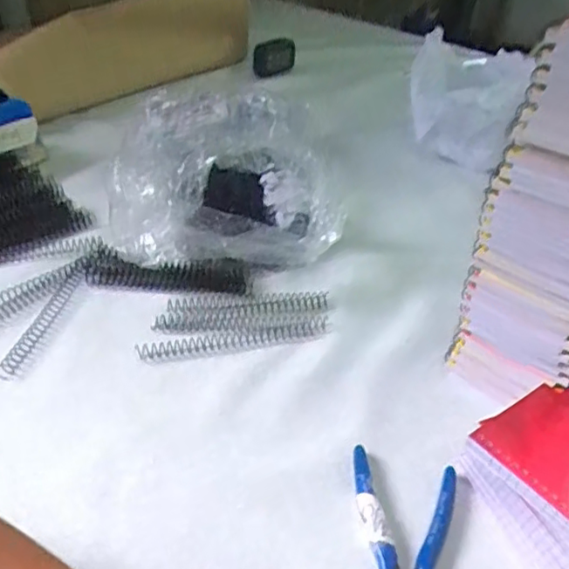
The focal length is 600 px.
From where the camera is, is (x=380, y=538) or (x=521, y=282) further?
(x=521, y=282)

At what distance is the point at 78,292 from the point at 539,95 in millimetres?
416

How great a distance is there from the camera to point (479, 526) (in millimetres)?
394

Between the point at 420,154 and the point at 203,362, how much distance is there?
0.46 meters

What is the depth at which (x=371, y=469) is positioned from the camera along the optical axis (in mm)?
418

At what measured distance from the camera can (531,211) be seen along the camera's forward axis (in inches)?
15.30

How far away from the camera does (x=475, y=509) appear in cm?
40.3

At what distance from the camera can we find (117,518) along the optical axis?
0.39 meters

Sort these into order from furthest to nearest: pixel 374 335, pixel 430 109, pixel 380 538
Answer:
pixel 430 109 > pixel 374 335 > pixel 380 538

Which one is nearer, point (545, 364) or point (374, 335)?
point (545, 364)

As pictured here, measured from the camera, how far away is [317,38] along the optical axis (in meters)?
1.13

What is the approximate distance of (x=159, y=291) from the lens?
56.7 cm

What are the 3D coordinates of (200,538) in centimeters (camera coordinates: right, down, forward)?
(-5.4, 16.3, 38.4)

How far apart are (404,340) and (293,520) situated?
201mm

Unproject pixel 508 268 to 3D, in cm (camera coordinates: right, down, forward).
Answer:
(15.9, -1.1, 42.4)

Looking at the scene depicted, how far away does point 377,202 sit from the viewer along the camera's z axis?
2.469 ft

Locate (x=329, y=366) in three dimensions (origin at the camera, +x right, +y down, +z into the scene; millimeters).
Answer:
(38, 68, 501)

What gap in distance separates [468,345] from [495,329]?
3.1 cm

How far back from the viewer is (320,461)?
0.43m

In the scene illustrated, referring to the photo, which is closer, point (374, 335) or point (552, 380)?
point (552, 380)

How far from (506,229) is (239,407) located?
0.785 ft

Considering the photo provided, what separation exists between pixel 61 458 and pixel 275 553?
0.550 feet

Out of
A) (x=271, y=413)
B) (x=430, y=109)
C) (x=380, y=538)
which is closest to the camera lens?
(x=380, y=538)
